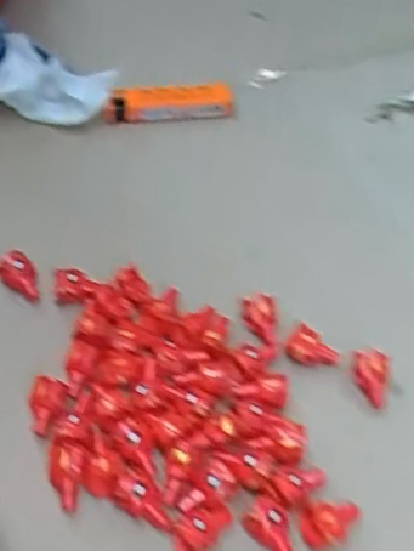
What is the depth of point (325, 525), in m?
0.30
